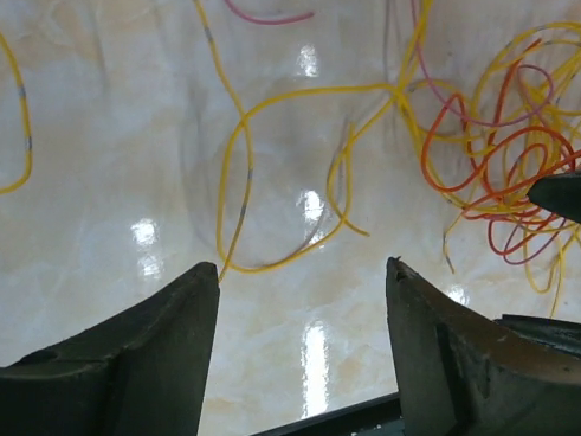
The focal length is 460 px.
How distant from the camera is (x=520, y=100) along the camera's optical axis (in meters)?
0.230

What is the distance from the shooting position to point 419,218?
235 millimetres

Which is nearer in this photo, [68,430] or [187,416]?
[68,430]

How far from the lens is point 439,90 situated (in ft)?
0.697

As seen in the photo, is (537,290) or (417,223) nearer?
(417,223)

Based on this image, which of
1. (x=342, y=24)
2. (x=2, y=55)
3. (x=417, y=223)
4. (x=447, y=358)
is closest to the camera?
(x=447, y=358)

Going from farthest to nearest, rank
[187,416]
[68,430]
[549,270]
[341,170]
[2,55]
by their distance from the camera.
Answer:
[549,270]
[341,170]
[2,55]
[187,416]
[68,430]

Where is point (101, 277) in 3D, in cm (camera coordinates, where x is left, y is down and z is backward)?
(7.7, 2.4, -19.0)

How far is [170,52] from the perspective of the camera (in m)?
0.169

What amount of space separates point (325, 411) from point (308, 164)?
0.480 ft

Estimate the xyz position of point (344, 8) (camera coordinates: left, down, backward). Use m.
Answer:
(-0.022, -0.084, -0.184)

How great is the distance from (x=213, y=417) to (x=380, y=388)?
98 millimetres

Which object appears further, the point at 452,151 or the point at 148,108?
the point at 452,151

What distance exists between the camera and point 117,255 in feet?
0.620

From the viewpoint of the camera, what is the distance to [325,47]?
0.187 meters

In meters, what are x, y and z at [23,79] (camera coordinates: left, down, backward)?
(0.091, -0.047, -0.156)

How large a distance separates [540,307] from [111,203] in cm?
26.5

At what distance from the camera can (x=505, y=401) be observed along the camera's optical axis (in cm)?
6.0

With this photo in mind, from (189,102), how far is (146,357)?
117mm

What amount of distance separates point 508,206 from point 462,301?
0.060 metres

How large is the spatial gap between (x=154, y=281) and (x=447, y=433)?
5.67 inches

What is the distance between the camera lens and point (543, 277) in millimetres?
286

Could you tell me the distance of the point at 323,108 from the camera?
0.196 m
